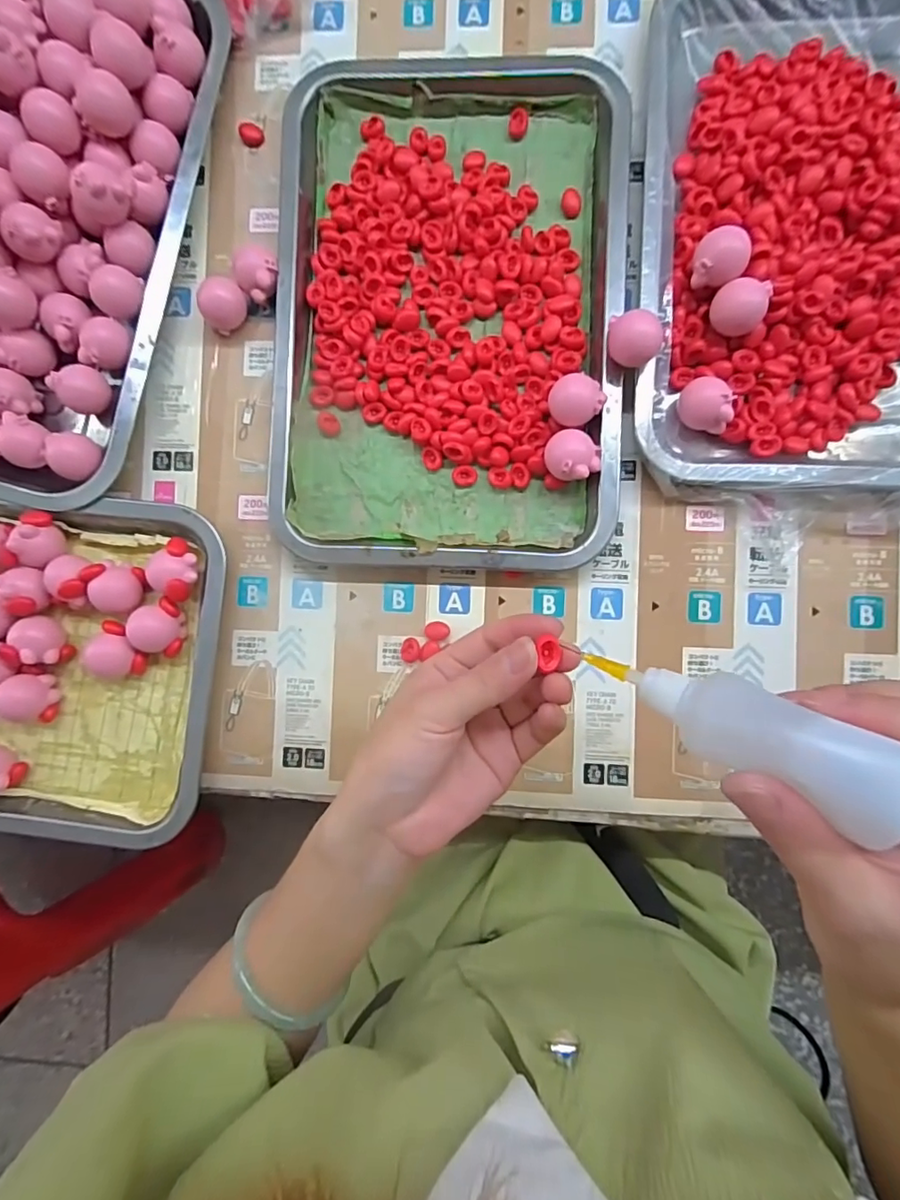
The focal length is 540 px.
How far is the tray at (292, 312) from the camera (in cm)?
32.8
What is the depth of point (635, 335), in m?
0.295
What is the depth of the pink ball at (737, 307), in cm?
30.9
